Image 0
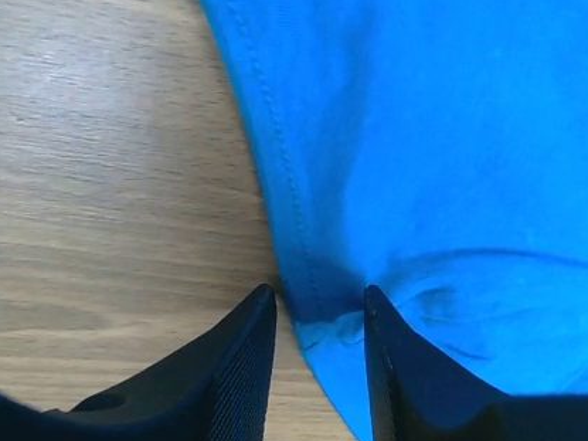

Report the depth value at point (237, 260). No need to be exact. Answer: About 15 centimetres.
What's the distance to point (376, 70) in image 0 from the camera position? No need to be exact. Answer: About 12 centimetres.
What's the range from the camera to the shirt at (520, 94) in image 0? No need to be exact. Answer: About 13 centimetres.
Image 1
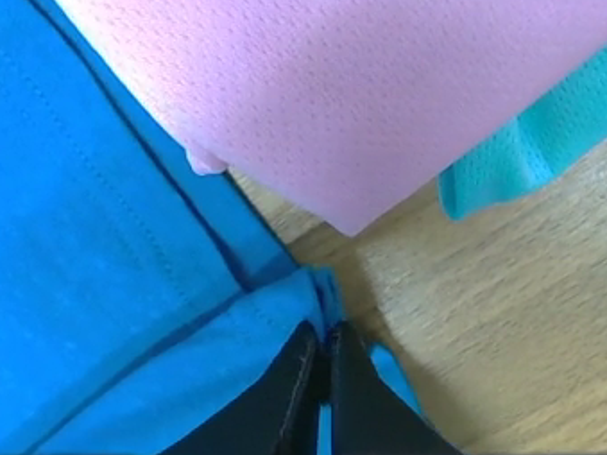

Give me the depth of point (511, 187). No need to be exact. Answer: About 11 centimetres.
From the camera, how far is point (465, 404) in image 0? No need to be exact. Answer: About 7 centimetres.
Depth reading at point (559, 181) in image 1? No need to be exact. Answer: About 16 centimetres.
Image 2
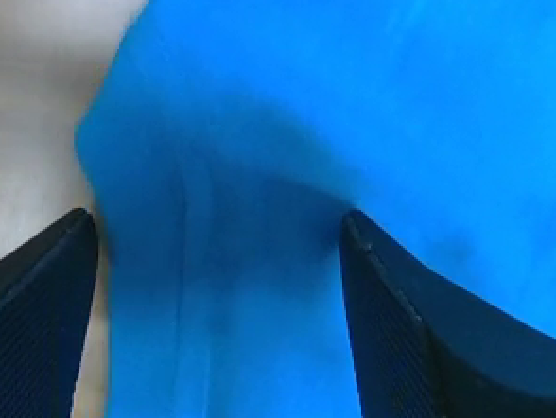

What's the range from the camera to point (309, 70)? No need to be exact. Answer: About 14 centimetres.
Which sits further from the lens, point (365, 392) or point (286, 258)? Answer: Point (286, 258).
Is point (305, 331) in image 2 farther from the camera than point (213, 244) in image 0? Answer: Yes.
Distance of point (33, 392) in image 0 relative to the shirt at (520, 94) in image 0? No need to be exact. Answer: About 15 centimetres.
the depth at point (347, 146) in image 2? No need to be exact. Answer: About 15 centimetres.
